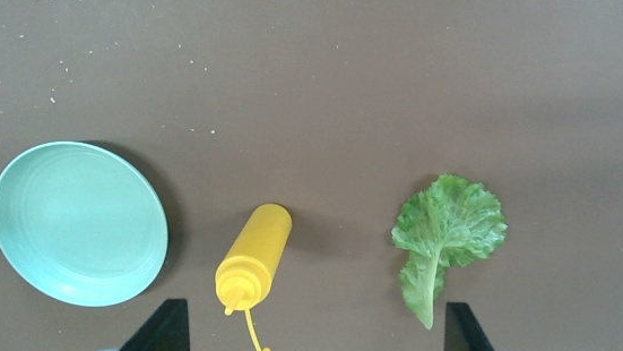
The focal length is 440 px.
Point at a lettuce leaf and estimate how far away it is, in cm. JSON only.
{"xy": [451, 223], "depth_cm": 47.8}
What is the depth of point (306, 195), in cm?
49.2
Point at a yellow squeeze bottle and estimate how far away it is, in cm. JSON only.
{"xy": [248, 268], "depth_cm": 35.8}
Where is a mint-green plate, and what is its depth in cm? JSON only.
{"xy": [79, 219], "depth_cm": 50.4}
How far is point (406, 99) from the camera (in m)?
0.462
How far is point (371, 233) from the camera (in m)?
0.502
